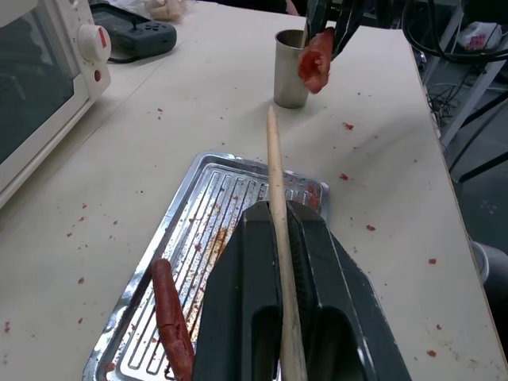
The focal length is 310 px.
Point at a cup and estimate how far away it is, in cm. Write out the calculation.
Location: (291, 68)
Edges: (290, 29), (290, 108)
Size in the image = 108 - 29 = 79 px
Actual size: about 9.7 cm
Distance from the camera = focal length * actual size / size in the image = 310 * 9.7 / 79 = 38.1 cm
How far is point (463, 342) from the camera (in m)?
0.223
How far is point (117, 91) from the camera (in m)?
0.426
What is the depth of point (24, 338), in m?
0.207
